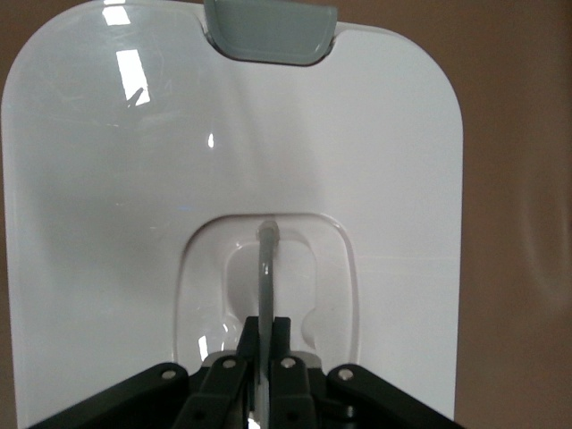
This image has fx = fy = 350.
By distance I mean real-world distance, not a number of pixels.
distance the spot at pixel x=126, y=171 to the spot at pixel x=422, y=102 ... 0.158 m
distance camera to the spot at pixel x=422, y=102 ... 0.189 m
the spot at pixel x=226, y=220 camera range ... 0.180 m
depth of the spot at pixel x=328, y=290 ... 0.192 m
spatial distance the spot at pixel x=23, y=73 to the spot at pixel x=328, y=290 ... 0.178 m
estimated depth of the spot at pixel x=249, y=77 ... 0.171 m
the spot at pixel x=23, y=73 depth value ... 0.151 m
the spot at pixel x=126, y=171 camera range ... 0.165 m
